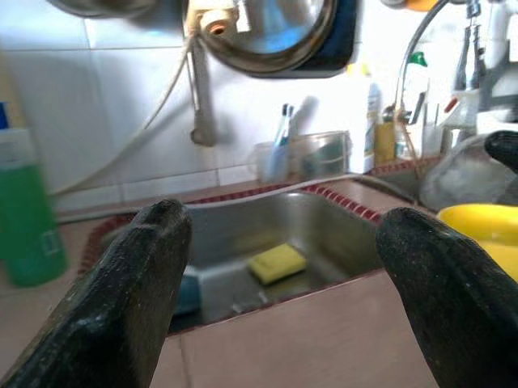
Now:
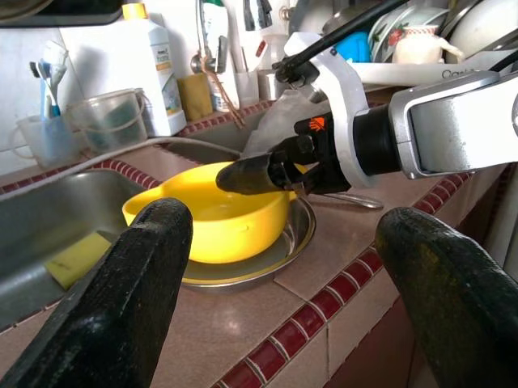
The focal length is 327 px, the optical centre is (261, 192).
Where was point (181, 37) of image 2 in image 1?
[381, 91]
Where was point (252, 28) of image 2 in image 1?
[463, 88]
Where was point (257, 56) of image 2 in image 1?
[446, 112]
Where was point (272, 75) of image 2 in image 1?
[457, 131]
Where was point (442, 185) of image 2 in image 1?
out of view
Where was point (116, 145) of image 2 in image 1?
[322, 175]
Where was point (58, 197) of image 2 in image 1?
[271, 208]
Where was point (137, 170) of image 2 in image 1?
[345, 198]
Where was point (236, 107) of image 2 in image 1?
[418, 156]
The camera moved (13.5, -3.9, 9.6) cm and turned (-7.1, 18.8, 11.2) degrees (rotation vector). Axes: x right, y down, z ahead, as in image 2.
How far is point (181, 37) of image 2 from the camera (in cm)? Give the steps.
Same point in image 1: (381, 91)
Lens distortion: small
Without the rotation = (381, 91) rotated by (7.1, -18.8, -11.2) degrees = (247, 40)
Disparity in x = 247 - 181 = 66 px
Pixels from centre = 247 - 261 = -14 px
Depth = (focal length * move right - pixels from centre * move ahead) / disparity = (327 * 13.5 - (-14) * 9.6) / 66 = (4414.5 - (-134.4)) / 66 = 4548.9 / 66 = 68.9 cm
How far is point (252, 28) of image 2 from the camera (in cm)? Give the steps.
Same point in image 1: (463, 88)
Lens distortion: small
Without the rotation = (463, 88) rotated by (7.1, -18.8, -11.2) degrees = (318, 32)
Disparity in x = 318 - 252 = 66 px
Pixels from centre = 318 - 261 = 57 px
Depth = (focal length * move right - pixels from centre * move ahead) / disparity = (327 * 13.5 - 57 * 9.6) / 66 = (4414.5 - 547.2) / 66 = 3867.3 / 66 = 58.6 cm
